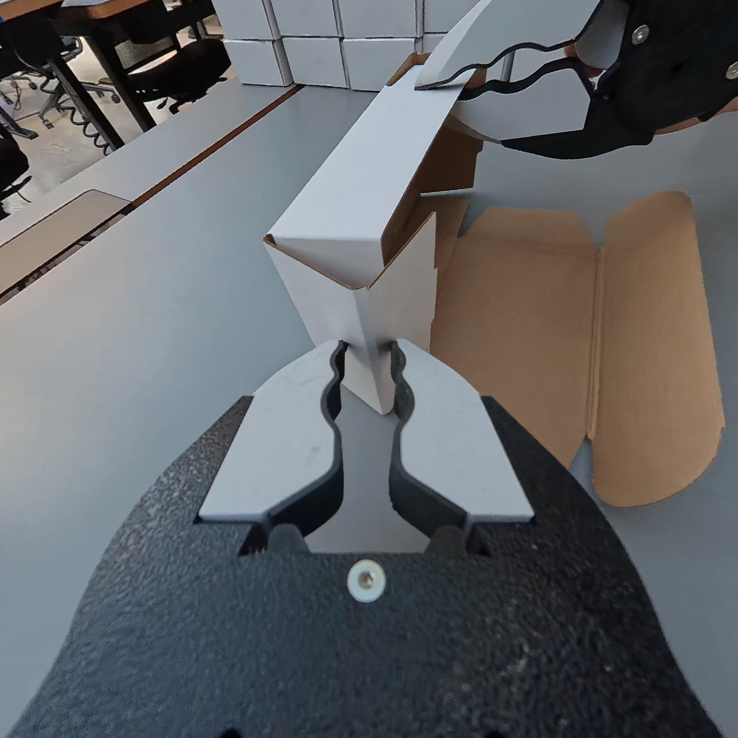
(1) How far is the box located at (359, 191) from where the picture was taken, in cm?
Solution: 12.3 cm
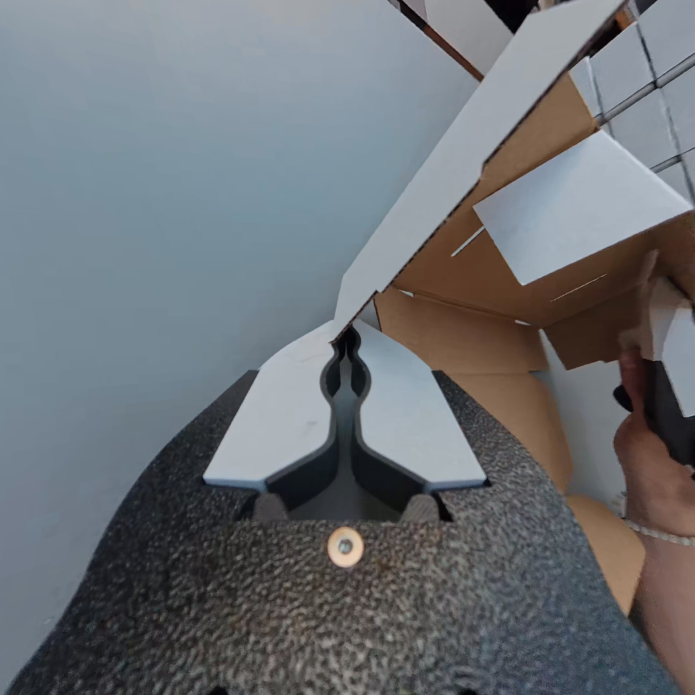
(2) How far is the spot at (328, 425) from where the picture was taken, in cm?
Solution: 7.6 cm
